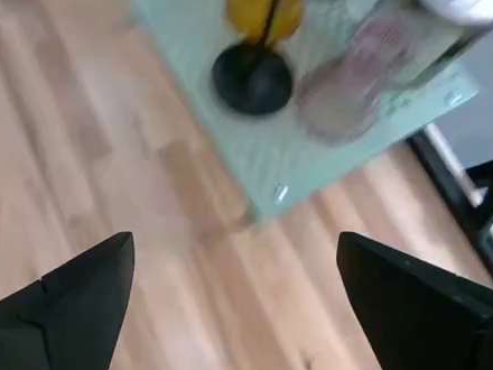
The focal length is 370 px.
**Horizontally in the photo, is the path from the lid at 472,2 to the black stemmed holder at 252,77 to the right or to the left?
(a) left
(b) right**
a

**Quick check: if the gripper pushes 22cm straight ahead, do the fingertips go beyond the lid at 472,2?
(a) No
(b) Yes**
b

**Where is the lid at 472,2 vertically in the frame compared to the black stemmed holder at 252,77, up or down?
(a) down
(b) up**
b

